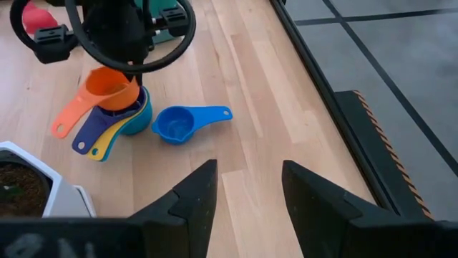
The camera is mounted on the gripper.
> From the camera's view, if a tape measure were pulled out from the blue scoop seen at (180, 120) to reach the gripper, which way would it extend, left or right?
right
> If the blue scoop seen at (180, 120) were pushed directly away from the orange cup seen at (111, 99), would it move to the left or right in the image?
right
